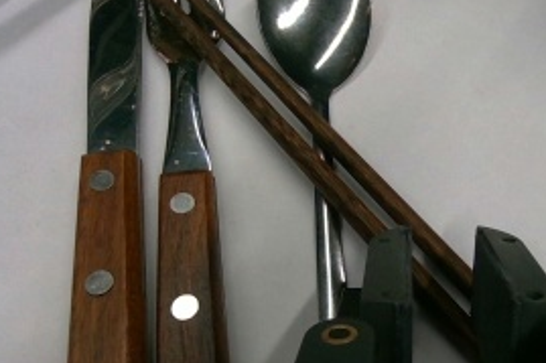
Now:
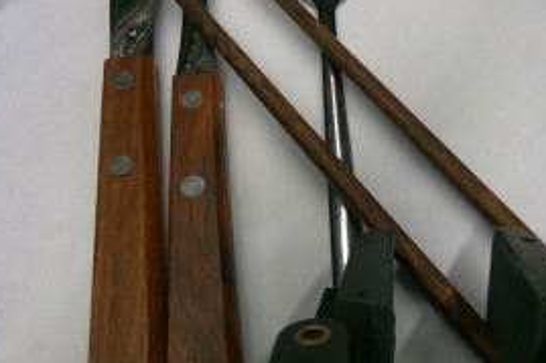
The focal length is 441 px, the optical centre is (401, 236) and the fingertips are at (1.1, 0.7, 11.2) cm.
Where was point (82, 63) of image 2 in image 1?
[52, 154]
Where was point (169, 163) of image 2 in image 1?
[156, 276]
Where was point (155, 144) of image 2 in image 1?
[139, 253]
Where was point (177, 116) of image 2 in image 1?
[166, 223]
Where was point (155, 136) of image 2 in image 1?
[139, 243]
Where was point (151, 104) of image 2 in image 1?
[134, 206]
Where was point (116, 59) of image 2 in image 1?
[95, 156]
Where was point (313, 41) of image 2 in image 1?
[307, 129]
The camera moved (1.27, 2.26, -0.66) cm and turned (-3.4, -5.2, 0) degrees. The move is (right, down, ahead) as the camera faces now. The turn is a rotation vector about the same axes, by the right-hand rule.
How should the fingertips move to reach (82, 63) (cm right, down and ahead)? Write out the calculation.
Same point in image 1: (52, 154)
Lens distortion: small
With the camera's turn undone = (52, 154) rotated by (3.4, 5.2, 0) degrees = (109, 133)
Shift in y = 133 - 63 = 70 px
Pixels from centre = 133 - 236 = -103 px
Depth = (focal length · move down - pixels from centre · move ahead) / shift = (441 · 2.26 - (-103) · (-0.66)) / 70 = (996.66 - 67.98) / 70 = 928.68 / 70 = 13.3 cm
Right of the camera ≈ -9.8 cm
Down from the camera ≈ -5.3 cm
Offset = (right, down, depth) - fingertips = (-9.8, -5.3, 13.3) - (1.1, 0.7, 11.2) = (-10.9, -6.0, 2.1) cm
Between the fingers? no
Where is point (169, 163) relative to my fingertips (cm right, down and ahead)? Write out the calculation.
Same point in image 1: (156, 276)
Lens distortion: small
With the camera's turn undone = (156, 276) rotated by (3.4, 5.2, 0) degrees = (207, 249)
Shift in y = 249 - 163 = 86 px
Pixels from centre = 249 - 236 = 13 px
Depth = (focal length · move down - pixels from centre · move ahead) / shift = (441 · 2.26 - 13 · (-0.66)) / 86 = (996.66 - (-8.58)) / 86 = 1005.24 / 86 = 11.7 cm
Right of the camera = (x - centre x) · depth / focal length = (169 - 401) · 11.7 / 441 = -6.2 cm
Down from the camera = (y - centre y) · depth / focal length = (163 - 236) · 11.7 / 441 = -1.9 cm
Offset = (right, down, depth) - fingertips = (-6.2, -1.9, 11.7) - (1.1, 0.7, 11.2) = (-7.3, -2.6, 0.5) cm
Between the fingers? no
